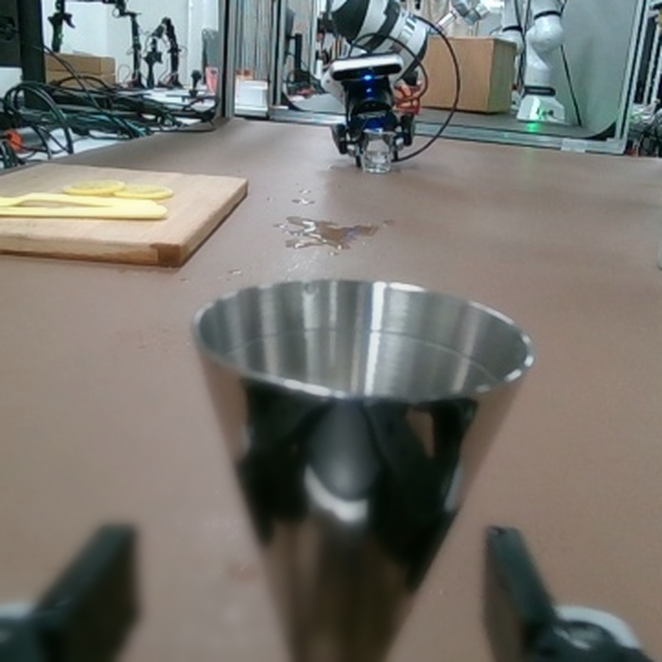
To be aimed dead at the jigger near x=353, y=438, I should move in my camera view up.
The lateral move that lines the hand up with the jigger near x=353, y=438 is 1 cm to the right.
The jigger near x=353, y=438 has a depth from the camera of 8 cm.
